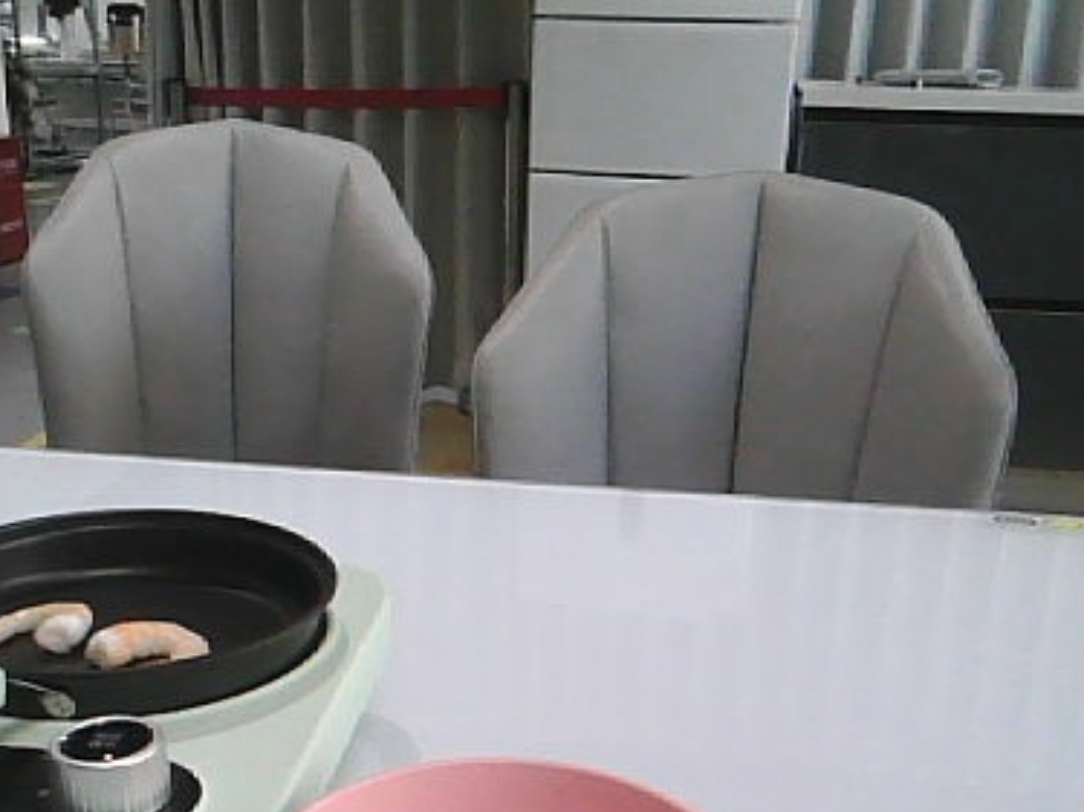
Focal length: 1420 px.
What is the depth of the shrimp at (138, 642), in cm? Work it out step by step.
True span ≈ 3.9 cm
Edges: (87, 649), (199, 635)
Span in the image = √((199 − 87)² + (649 − 635)²) = 113 px
Depth = focal length × true span ÷ span in the image = 1420 × 3.9 ÷ 113 = 49.0 cm
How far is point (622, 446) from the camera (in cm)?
135.9
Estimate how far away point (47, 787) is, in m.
0.42
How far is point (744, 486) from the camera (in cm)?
136.2
